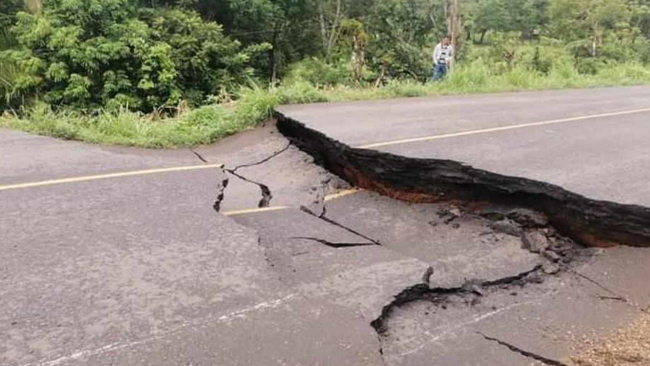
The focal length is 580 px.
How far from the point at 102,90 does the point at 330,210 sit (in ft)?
38.3

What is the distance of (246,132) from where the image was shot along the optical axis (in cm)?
790

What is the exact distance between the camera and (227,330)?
3.03 meters

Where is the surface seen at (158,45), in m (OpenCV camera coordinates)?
(-4.48, -3.69, 15.64)

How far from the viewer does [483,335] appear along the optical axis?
3.34 meters

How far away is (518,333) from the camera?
11.0 ft

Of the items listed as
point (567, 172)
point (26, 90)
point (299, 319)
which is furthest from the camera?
point (26, 90)

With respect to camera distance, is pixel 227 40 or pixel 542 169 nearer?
pixel 542 169

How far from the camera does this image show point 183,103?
11515mm

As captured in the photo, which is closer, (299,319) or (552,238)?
(299,319)

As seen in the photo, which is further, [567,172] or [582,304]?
[567,172]

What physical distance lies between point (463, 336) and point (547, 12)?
44.1 m

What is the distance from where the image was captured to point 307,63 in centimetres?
2280

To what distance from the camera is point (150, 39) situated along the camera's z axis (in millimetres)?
16144

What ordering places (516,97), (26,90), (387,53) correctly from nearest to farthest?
(516,97) → (26,90) → (387,53)

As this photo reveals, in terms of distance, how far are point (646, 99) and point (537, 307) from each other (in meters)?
10.2

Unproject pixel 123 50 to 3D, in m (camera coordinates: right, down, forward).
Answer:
(-5.10, -3.36, 14.75)

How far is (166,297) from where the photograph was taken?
332cm

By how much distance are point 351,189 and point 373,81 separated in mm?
12402

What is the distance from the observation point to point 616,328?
3.44m

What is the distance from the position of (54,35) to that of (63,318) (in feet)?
43.3

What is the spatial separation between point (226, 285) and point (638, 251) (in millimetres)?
2990

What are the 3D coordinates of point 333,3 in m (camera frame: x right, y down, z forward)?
(0.40, -8.14, 26.45)
